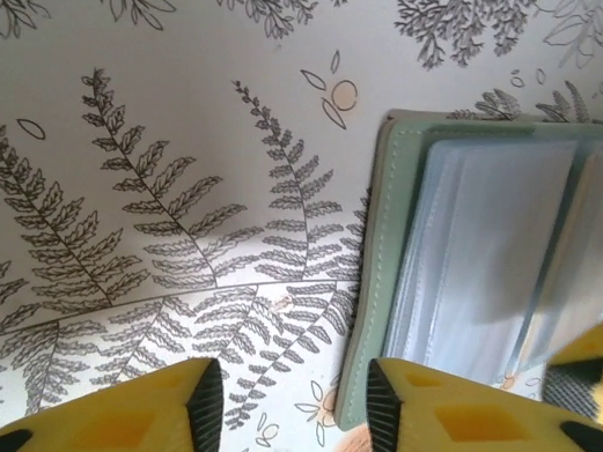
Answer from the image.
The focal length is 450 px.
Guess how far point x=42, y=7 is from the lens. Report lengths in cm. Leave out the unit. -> 7.4
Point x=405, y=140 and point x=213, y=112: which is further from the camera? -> point x=405, y=140
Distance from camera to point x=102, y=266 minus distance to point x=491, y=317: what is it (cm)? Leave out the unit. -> -6.7
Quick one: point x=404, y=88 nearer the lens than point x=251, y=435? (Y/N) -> Y
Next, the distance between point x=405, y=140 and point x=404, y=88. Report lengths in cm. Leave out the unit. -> 1.4
